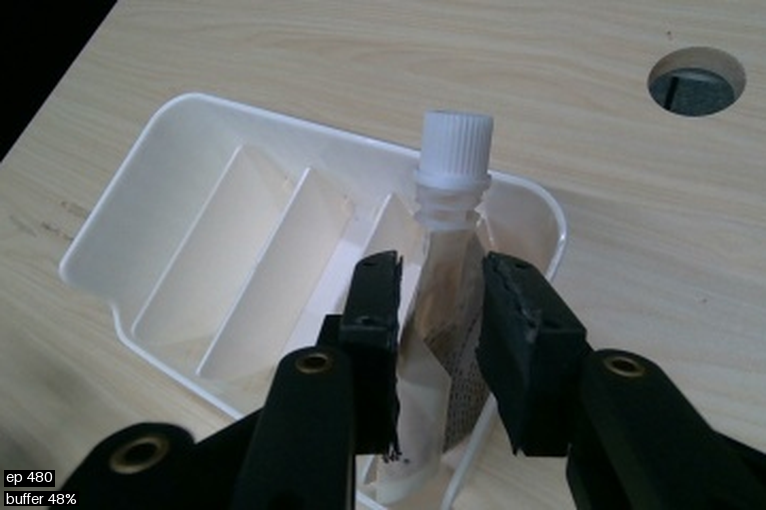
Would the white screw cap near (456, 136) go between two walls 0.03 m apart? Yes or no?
yes

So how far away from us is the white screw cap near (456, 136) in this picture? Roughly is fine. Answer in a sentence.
From the viewpoint of this photo, the white screw cap near (456, 136) is 0.09 m away.

